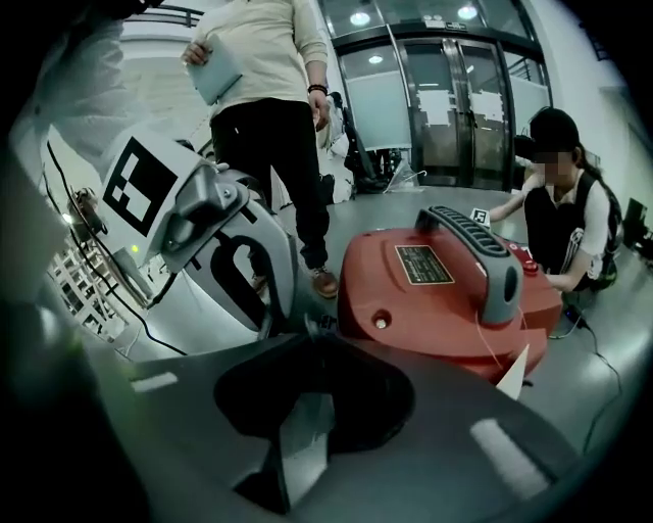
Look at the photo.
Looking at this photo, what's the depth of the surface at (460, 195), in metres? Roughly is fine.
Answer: From the look of it, the surface at (460, 195) is 1.6 m from the camera.
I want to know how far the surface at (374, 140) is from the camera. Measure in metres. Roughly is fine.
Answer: The range from the camera to the surface at (374, 140) is 2.2 m.
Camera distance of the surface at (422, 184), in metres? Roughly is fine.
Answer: The surface at (422, 184) is at a depth of 2.2 m.
